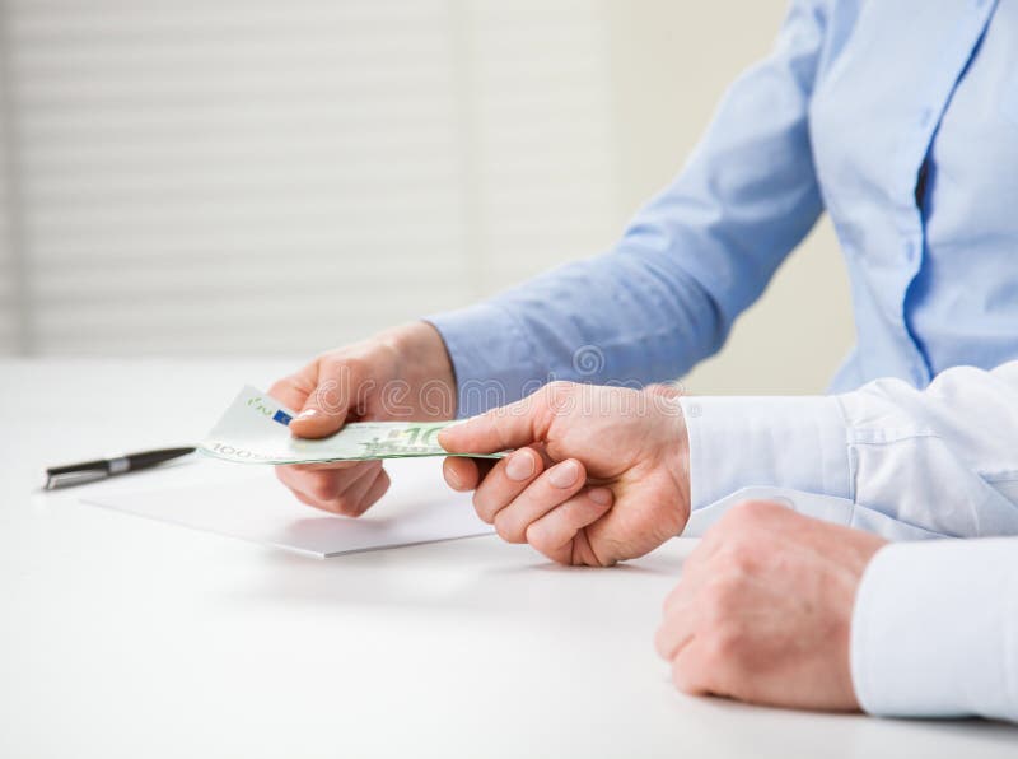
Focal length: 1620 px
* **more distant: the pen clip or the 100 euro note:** the pen clip
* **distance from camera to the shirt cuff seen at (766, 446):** 71cm
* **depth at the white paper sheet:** 78cm
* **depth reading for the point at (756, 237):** 104cm
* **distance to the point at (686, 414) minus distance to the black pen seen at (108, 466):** -20cm
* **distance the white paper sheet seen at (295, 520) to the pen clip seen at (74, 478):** 19cm
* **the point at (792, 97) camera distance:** 100cm
